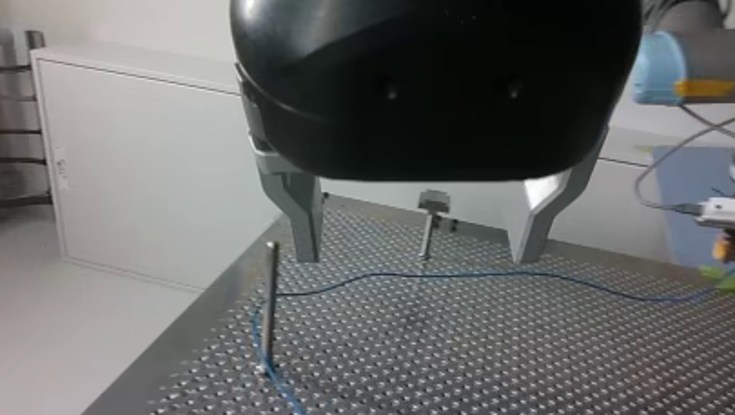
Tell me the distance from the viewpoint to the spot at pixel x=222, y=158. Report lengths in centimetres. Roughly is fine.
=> 157 cm.
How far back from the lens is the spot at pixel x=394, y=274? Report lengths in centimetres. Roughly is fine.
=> 79 cm.
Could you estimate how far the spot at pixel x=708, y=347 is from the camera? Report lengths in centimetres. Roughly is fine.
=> 71 cm.
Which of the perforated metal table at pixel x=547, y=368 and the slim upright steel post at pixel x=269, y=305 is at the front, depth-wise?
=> The slim upright steel post.
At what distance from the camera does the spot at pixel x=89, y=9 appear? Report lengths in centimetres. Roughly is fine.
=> 176 cm.
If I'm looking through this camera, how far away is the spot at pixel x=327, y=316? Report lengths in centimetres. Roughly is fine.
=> 68 cm.
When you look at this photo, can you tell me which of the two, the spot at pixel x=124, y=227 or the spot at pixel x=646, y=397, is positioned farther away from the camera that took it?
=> The spot at pixel x=124, y=227.
